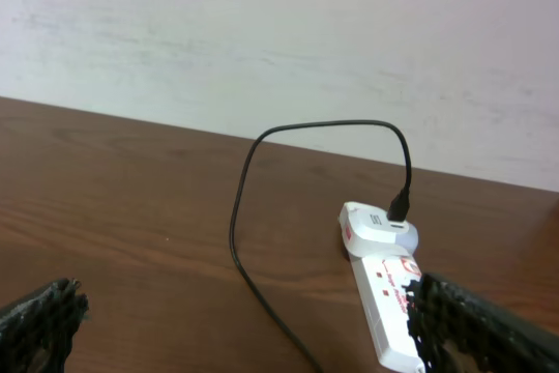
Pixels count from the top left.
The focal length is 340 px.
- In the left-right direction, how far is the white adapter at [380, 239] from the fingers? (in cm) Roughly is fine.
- The left/right gap between the gripper fingers and the white adapter at [380, 239] measures 14 cm right.
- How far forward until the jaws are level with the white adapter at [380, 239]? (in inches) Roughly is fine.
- Only counting the approach direction, the white adapter at [380, 239] is forward of the fingertip plane by 8 in.
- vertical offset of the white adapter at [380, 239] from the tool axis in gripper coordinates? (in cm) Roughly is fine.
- The up/down offset of the white adapter at [380, 239] from the tool axis, in the end effector's frame, is 11 cm down.
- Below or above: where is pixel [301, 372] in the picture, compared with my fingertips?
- In the picture, pixel [301, 372] is below the fingertips.
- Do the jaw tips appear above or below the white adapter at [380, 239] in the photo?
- The jaw tips appear below the white adapter at [380, 239] in the photo.
